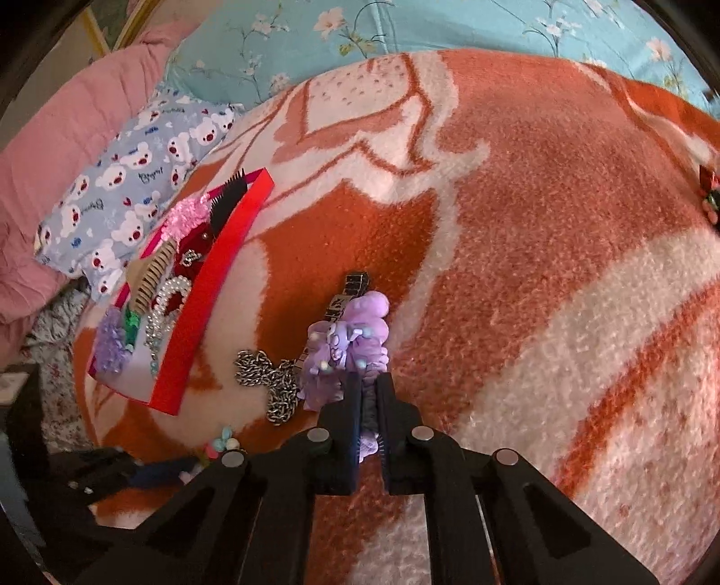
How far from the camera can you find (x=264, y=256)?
23.4 centimetres

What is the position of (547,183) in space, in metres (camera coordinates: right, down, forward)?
(0.136, -0.095, 0.160)

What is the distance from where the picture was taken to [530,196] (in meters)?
0.161

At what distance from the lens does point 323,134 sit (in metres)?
0.327

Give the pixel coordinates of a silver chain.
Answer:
[270, 383]

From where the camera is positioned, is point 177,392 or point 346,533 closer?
point 346,533

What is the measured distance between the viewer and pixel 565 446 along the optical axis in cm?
7.5

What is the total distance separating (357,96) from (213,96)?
449 mm

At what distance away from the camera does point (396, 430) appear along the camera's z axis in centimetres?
8.2

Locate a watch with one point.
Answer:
(349, 295)

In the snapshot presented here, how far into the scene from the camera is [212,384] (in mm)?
177

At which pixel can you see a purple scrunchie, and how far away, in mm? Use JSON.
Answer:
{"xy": [349, 347], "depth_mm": 125}

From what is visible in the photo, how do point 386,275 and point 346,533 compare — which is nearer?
point 346,533

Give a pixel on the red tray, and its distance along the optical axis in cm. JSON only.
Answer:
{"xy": [212, 288], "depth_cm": 21.7}

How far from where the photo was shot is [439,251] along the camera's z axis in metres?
0.172

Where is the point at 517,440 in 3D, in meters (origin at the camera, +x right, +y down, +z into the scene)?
(0.058, 0.050, 0.086)

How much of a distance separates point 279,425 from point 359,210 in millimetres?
184

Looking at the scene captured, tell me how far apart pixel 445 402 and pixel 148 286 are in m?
0.343

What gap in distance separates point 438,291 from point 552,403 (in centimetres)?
8.6

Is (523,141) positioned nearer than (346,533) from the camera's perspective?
No

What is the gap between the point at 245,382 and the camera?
175 mm
